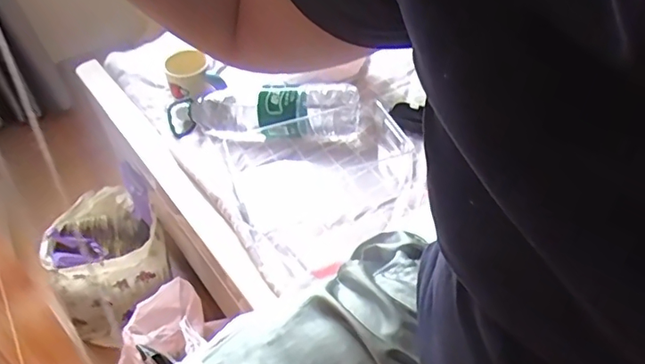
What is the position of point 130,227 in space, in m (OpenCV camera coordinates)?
(-0.418, 0.098, 1.208)

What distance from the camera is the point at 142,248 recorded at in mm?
1074

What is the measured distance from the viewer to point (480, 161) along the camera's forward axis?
0.902 ft

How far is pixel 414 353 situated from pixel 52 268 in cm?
80.0

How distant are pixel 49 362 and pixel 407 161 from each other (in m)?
0.87

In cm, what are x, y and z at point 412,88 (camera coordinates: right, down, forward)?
(16.5, -17.0, 101.2)

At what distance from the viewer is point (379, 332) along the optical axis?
46.4 centimetres

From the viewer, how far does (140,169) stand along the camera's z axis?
3.798ft

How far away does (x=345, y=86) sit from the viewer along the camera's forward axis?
955mm

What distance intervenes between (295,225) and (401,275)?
29.6 centimetres

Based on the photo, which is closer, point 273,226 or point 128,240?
point 273,226

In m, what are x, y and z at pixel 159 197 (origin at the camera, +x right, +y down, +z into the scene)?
(-0.335, 0.032, 1.138)

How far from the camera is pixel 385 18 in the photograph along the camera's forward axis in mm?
355

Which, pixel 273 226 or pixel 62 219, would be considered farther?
pixel 62 219

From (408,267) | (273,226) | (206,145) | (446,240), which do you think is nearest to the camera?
(446,240)

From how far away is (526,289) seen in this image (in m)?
0.29

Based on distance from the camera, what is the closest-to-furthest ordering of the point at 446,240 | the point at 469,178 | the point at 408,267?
1. the point at 469,178
2. the point at 446,240
3. the point at 408,267

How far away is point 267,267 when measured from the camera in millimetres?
732

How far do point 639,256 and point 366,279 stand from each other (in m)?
0.28

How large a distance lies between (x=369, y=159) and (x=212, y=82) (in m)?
0.32

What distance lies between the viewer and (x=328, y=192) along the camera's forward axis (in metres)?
0.85

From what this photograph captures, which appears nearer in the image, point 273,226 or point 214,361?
point 214,361

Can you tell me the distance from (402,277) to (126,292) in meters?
0.79
